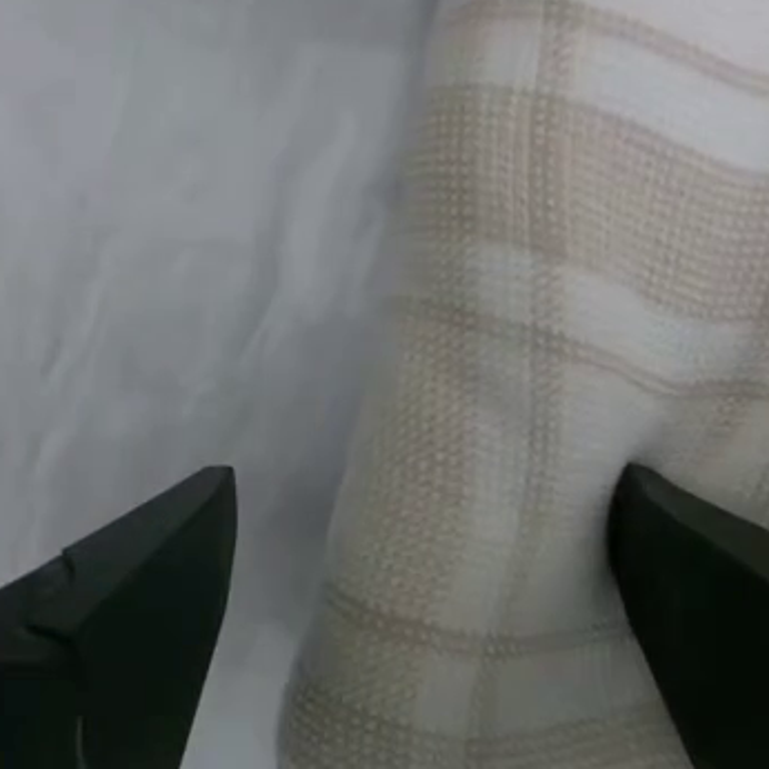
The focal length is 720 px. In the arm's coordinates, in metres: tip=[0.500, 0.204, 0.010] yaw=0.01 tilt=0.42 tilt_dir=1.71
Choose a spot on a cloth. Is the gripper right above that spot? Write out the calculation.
Cloth: pixel (738, 294)
Where the gripper would land: (435, 496)
Gap right in the picture ≈ 0.045 m
Gap up in the picture ≈ 0.032 m
Picture right, in the arm's axes = (cos(yaw), sin(yaw)) = (cos(0.01), sin(0.01)) = (1.000, 0.010)
Picture up, in the arm's axes = (-sin(yaw), cos(yaw)) = (-0.010, 1.000)
Move = gap right × picture right + gap up × picture up = 0.045 × (1.000, 0.010) + 0.032 × (-0.010, 1.000) = (0.045, 0.032) m
Goal = tip + move = (0.500, 0.204) + (0.045, 0.032) = (0.545, 0.236) m
Distance to move = √(0.045² + 0.032²) = 0.055 m
Lined up (within 0.02 m)? 0.055 ≥ 0.02, so no
